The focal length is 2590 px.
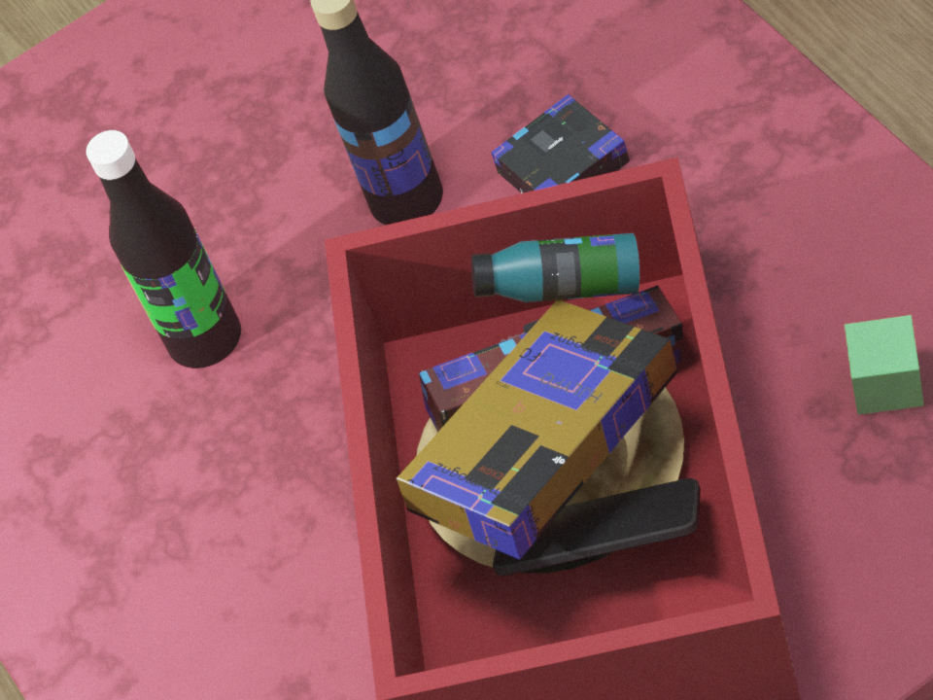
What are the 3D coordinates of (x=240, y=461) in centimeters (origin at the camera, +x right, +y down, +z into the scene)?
(-16.7, 8.2, 192.0)

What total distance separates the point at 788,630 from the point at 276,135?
24.74 inches

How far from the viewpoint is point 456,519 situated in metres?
1.72

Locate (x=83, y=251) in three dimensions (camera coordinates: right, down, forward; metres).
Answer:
(-0.306, -0.079, 2.072)

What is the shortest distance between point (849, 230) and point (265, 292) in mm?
450

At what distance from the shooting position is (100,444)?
195.7 centimetres

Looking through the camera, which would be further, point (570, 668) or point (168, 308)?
point (168, 308)

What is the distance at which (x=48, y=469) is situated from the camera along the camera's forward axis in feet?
6.41

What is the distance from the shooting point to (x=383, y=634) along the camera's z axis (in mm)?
1668

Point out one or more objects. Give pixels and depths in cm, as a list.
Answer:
- bottle (164,259): 187.2 cm

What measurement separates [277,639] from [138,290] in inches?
11.14

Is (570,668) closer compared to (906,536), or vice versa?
(570,668)

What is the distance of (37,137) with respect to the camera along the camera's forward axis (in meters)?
2.15

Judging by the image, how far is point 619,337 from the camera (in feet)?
5.83

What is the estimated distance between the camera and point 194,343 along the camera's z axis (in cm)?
195.3

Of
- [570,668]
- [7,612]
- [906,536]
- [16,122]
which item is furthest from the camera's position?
[16,122]

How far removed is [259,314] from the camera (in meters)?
2.00

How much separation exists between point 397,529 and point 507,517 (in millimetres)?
145
